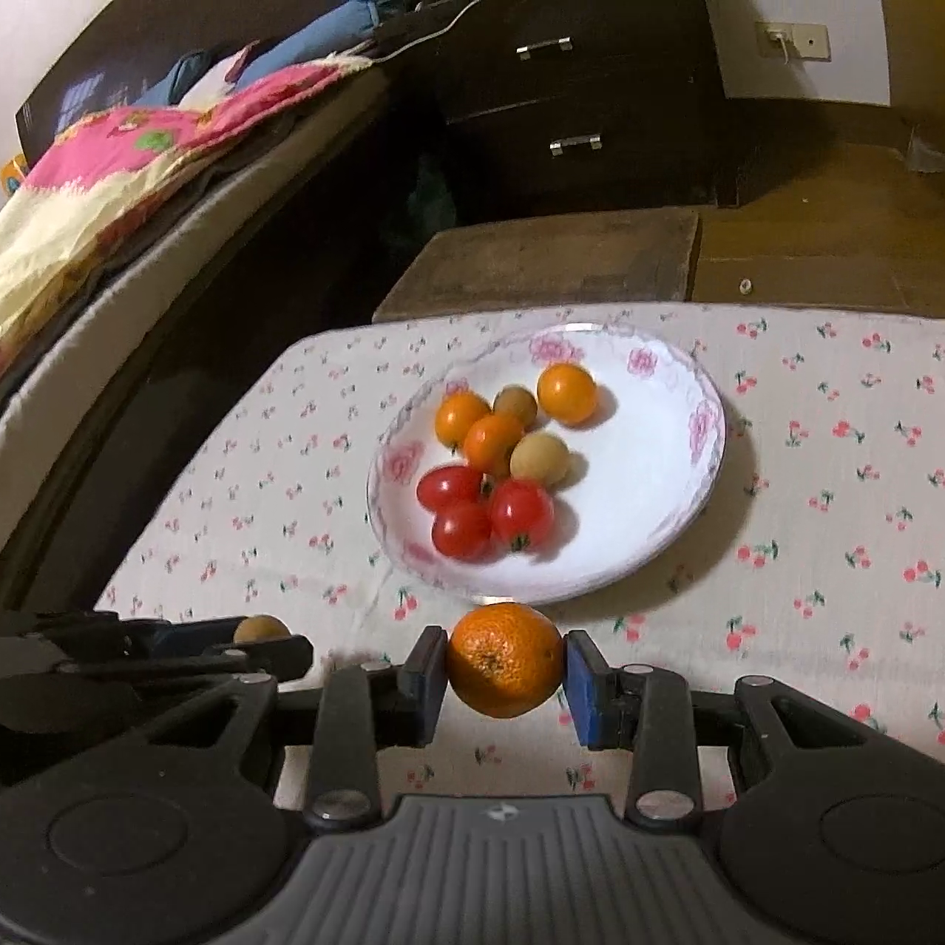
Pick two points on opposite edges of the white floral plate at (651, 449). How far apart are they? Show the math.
Actual span ≈ 18.1 cm
Edges: (382, 548), (711, 383)
Apparent span = √((711 − 382)² + (548 − 383)²) = 368 px
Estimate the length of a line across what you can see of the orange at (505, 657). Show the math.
Actual span ≈ 2.9 cm
Edges: (505, 603), (505, 717)
Apparent span = 717 − 603 = 114 px
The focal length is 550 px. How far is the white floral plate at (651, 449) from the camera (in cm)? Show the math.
Distance from the camera = focal length × actual span / apparent span = 550 × 18.1 / 368 = 27.1 cm
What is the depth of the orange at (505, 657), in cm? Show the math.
Distance from the camera = focal length × actual span / apparent span = 550 × 2.9 / 114 = 14.0 cm
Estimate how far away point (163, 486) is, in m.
0.454
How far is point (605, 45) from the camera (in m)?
0.637
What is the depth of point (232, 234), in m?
0.516
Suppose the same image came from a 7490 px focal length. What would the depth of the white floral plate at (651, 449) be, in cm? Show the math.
Distance from the camera = focal length × actual span / apparent span = 7490 × 18.1 / 368 = 368.4 cm
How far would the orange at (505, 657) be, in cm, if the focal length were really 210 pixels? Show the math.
Distance from the camera = focal length × actual span / apparent span = 210 × 2.9 / 114 = 5.3 cm
